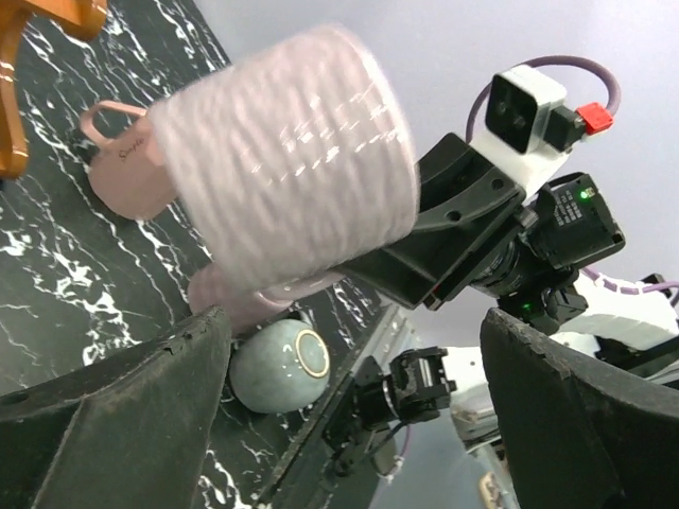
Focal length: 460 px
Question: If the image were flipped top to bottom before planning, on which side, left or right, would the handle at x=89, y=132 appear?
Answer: left

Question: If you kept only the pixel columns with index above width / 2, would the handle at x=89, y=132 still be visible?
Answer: no

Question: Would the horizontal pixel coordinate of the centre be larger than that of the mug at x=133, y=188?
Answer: yes

